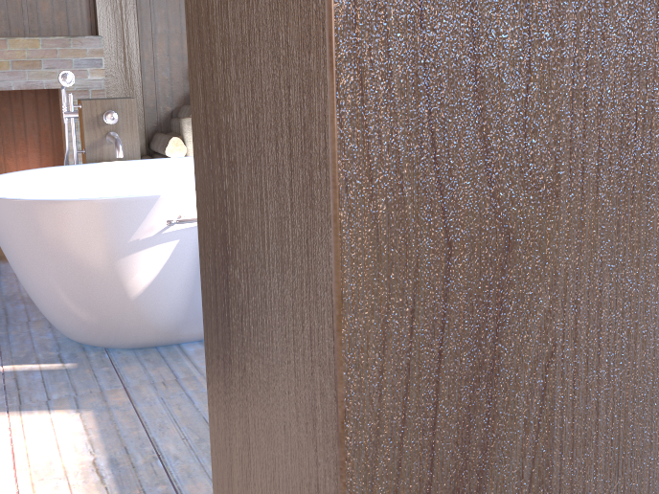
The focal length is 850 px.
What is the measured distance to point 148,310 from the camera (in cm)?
326

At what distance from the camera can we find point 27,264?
10.5 feet

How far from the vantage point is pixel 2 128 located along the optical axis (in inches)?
254

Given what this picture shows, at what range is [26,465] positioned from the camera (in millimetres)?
2436

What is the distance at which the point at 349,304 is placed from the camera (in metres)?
0.36

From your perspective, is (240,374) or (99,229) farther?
(99,229)

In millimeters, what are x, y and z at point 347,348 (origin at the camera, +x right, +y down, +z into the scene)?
(8, 43, 364)

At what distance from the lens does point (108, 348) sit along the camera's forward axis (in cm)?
339

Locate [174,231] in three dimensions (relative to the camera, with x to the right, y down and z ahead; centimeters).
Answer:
(-57, -6, 315)

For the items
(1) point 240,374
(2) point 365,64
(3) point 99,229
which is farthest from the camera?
(3) point 99,229

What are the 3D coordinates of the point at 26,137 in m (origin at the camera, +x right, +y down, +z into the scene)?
(-2.34, -0.85, 6.53)

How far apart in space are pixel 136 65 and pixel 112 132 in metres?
1.52

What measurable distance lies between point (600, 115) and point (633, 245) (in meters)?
0.07

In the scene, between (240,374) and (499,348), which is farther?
(240,374)

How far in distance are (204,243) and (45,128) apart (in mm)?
6421

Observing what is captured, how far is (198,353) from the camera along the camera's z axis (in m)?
3.33

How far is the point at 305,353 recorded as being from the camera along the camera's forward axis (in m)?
0.40

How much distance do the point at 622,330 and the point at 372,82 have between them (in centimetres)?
18

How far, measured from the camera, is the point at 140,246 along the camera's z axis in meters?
3.12

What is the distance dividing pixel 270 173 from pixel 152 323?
2.96 meters

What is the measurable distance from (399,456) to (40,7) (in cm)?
550

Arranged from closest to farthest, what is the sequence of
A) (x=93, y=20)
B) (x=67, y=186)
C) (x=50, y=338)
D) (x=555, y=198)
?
(x=555, y=198)
(x=50, y=338)
(x=67, y=186)
(x=93, y=20)
